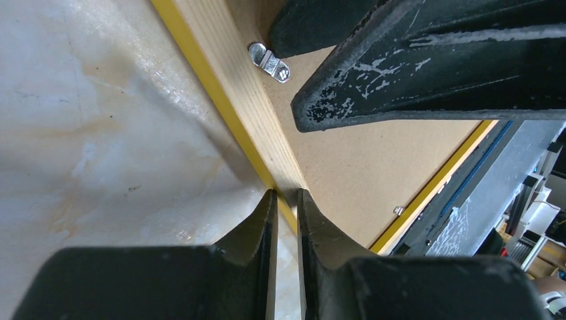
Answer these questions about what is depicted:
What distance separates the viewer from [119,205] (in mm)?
113

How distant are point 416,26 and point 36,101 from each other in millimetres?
105

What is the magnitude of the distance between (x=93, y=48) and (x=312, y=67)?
8.7 cm

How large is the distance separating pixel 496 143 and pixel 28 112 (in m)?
0.518

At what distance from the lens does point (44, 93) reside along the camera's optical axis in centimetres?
8.4

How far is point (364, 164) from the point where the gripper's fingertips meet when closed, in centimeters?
7.7

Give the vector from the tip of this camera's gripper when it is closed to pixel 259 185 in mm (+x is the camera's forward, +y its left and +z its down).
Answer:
(8, 16, -5)

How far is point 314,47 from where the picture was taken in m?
0.117

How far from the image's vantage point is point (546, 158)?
2.682ft

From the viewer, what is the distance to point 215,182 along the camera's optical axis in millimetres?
138

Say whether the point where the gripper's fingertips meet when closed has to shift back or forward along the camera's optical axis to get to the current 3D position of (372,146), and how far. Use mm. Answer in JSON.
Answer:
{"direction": "forward", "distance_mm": 50}

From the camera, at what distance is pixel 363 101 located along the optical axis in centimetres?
8.0

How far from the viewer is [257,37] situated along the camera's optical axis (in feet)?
0.375

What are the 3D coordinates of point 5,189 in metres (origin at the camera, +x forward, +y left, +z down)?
(0.088, 0.087, 0.009)

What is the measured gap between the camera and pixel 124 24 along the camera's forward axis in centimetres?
8.9

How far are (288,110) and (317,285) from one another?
93 mm

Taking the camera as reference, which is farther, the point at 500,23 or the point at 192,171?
the point at 192,171

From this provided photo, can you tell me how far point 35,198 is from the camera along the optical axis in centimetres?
9.4

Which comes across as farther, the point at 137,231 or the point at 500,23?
the point at 137,231

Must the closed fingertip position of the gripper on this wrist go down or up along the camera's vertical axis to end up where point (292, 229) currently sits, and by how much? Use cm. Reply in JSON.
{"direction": "down", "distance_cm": 2.6}

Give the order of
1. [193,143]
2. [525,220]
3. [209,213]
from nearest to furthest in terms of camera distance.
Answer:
[193,143], [209,213], [525,220]

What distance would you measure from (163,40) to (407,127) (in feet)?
0.595

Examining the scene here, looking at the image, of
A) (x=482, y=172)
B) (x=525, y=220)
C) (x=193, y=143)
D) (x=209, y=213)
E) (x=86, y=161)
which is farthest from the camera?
(x=525, y=220)

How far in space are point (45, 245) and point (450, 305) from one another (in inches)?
4.99

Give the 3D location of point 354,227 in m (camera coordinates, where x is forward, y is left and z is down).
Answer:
(0.232, -0.053, 0.054)

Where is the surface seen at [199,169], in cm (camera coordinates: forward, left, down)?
(12.9, 3.9, 0.4)

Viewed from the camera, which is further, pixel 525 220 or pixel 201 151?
pixel 525 220
